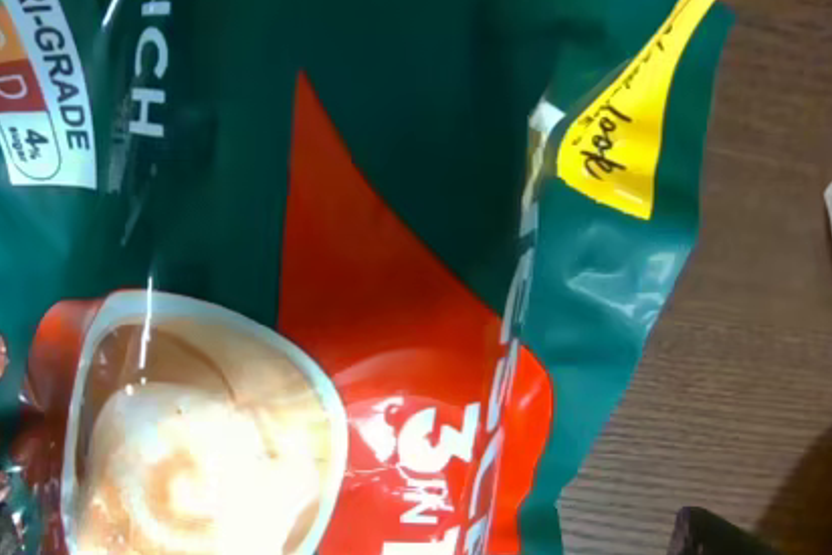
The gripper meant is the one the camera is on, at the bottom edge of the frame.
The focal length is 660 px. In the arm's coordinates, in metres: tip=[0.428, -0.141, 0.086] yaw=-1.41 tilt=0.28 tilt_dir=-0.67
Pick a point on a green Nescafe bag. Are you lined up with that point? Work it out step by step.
Green Nescafe bag: pixel (138, 208)
Spot straight below the gripper: (331, 501)
Gap right in the picture ≈ -0.027 m
Gap up in the picture ≈ 0.046 m
Picture right, in the arm's axes = (cos(yaw), sin(yaw)) = (cos(-1.41), sin(-1.41)) = (0.160, -0.987)
Picture up, in the arm's axes = (-sin(yaw), cos(yaw)) = (0.987, 0.160)
Move = gap right × picture right + gap up × picture up = -0.027 × (0.160, -0.987) + 0.046 × (0.987, 0.160) = (0.041, 0.034) m
New position = tip + move = (0.428, -0.141) + (0.041, 0.034) = (0.469, -0.107) m
Length of the move = √(0.041² + 0.034²) = 0.053 m
Lined up (within 0.02 m)? 0.053 ≥ 0.02, so no
